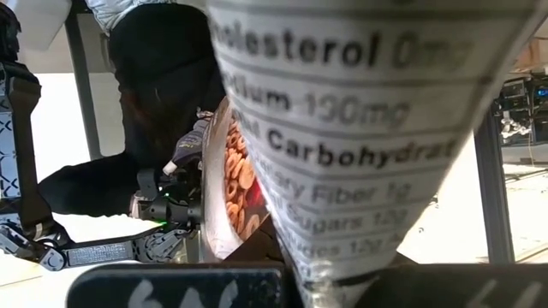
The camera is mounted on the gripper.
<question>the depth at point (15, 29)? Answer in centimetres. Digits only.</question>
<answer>51.7</answer>
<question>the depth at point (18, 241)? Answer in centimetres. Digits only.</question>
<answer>55.1</answer>
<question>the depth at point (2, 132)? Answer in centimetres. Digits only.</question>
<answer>49.7</answer>
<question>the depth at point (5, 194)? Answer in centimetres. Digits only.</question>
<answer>52.3</answer>
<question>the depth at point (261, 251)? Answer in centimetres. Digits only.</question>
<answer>6.3</answer>
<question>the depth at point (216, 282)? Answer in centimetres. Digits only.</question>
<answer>3.5</answer>
